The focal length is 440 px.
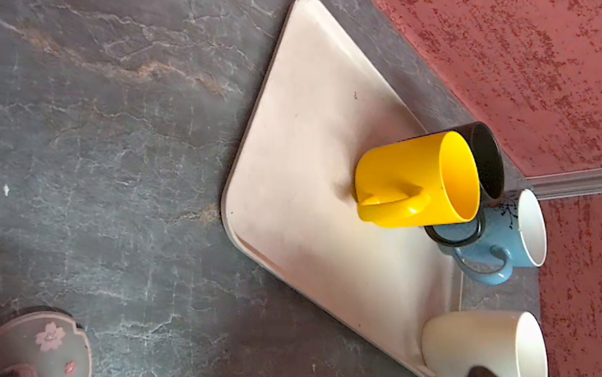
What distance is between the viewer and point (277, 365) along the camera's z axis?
37.8 cm

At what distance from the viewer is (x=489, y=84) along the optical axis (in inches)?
29.24

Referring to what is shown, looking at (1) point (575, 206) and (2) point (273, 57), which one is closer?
(2) point (273, 57)

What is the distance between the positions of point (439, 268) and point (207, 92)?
38.7 centimetres

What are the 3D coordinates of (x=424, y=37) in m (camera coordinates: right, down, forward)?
(0.178, -0.211, 0.671)

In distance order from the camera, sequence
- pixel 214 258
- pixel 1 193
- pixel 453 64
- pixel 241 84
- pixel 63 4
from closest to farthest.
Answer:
pixel 1 193 → pixel 63 4 → pixel 214 258 → pixel 241 84 → pixel 453 64

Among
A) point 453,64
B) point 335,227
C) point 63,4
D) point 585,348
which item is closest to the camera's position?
point 63,4

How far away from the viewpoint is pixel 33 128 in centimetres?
24.8

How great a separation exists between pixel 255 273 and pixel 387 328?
19.0cm

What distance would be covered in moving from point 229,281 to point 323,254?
115 millimetres

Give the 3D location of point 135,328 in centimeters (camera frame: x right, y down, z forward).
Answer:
(-10.9, 8.4, 28.7)

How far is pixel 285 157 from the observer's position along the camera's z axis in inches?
16.23

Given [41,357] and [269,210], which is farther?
[269,210]

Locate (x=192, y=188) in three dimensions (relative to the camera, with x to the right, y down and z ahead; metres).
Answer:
(-0.084, -0.001, 0.333)

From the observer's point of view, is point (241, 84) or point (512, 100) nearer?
point (241, 84)

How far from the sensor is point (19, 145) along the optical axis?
242 mm

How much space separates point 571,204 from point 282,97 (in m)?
0.765

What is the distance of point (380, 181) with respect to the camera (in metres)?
0.459

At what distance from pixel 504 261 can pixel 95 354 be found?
0.433 m

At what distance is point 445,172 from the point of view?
0.487 meters

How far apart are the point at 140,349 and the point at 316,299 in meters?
0.165

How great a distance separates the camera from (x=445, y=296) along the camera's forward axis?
603mm

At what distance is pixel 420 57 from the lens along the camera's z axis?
66.3 centimetres
